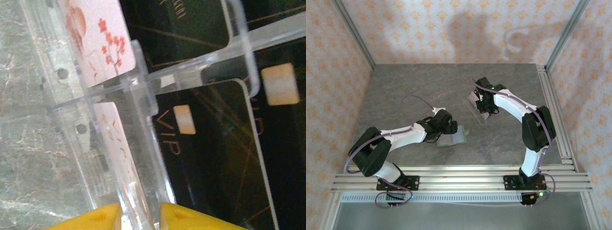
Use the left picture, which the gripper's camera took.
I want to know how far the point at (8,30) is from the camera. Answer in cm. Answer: 14.5
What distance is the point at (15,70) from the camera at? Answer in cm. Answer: 14.8
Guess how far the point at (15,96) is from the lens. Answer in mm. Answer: 150
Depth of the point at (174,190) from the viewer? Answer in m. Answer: 0.098
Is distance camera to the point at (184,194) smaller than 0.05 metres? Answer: No.
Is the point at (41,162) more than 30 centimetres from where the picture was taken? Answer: No.
